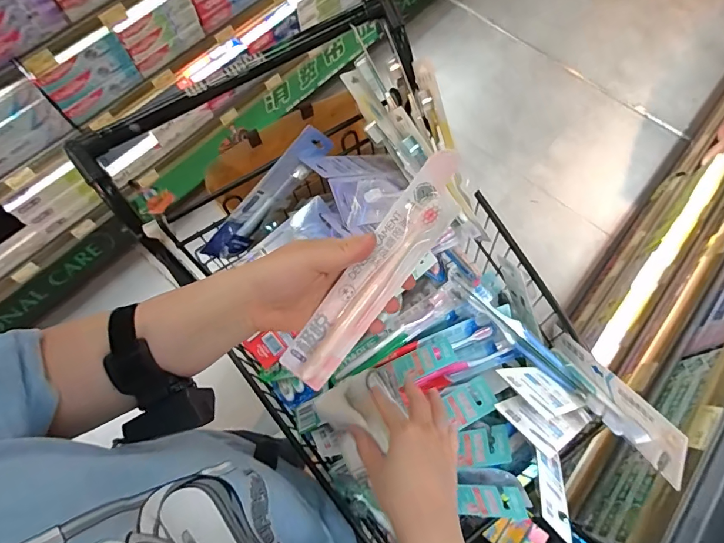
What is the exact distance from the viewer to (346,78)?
1.924 feet

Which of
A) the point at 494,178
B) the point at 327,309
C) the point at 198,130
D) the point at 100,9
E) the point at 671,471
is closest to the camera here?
the point at 327,309

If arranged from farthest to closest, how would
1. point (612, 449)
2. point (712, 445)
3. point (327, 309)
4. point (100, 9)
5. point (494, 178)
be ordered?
point (494, 178) > point (100, 9) > point (612, 449) > point (712, 445) > point (327, 309)

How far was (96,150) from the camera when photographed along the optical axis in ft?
1.790

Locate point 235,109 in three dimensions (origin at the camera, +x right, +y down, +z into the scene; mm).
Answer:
(-470, -607, 1624)

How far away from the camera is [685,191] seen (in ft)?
4.591

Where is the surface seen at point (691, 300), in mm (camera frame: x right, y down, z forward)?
(657, 58, 826)

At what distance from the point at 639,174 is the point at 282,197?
1811 mm

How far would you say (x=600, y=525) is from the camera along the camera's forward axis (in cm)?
60.9

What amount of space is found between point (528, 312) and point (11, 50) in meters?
1.277

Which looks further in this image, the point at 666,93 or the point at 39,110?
the point at 666,93

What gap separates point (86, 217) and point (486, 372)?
1441 mm

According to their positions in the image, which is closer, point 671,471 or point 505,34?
point 671,471

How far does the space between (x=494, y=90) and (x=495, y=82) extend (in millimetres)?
58

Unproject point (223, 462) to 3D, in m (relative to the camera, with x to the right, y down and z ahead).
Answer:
(-0.119, 0.166, 0.377)

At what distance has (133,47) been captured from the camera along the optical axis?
1.250 metres

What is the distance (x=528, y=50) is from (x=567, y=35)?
24.9 centimetres

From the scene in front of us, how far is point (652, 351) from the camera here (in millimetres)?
799

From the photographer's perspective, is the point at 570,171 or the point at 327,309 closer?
the point at 327,309

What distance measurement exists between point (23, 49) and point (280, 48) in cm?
86.2

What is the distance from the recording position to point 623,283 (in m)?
1.229

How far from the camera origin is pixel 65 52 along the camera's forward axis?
1.126 m

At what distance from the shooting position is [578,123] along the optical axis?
2008 mm
